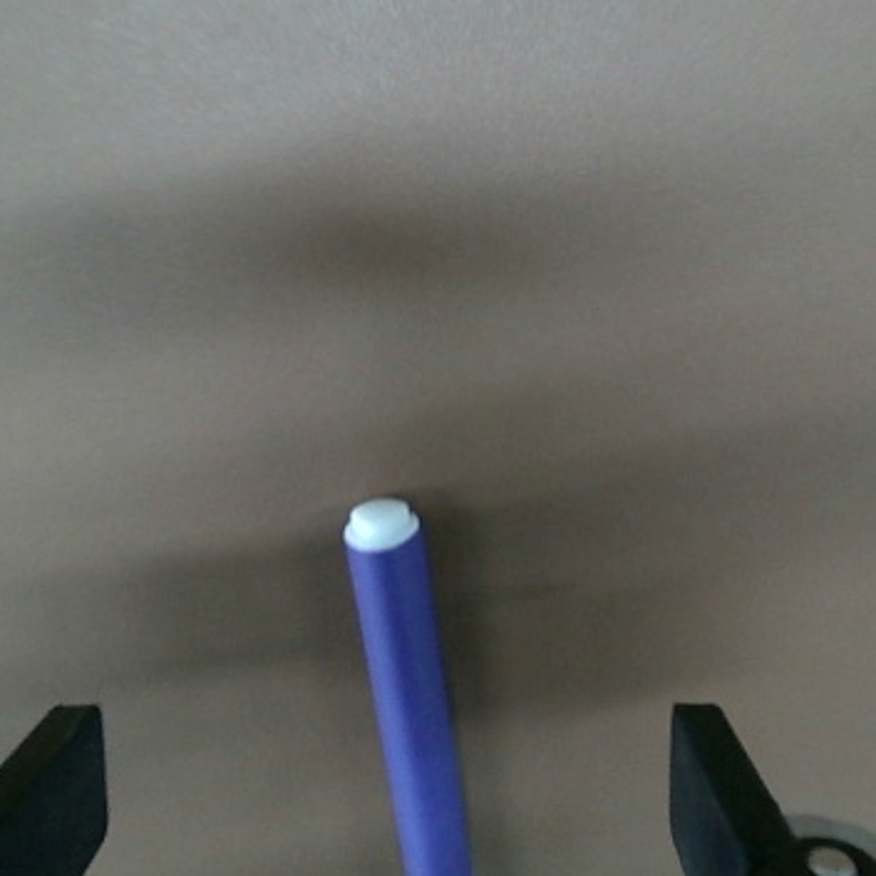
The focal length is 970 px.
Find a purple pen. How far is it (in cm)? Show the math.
Pixel: (410, 713)
Endpoints: (380, 731), (449, 720)
Size in pixels = sqrt((449 - 380)^2 + (731 - 720)^2) = 70 px
Actual size ≈ 1.5 cm
Depth = focal length * actual size / size in pixels = 970 * 1.5 / 70 = 20.8 cm
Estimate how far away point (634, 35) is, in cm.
17.8
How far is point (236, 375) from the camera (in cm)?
19.2
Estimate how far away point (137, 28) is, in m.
0.174
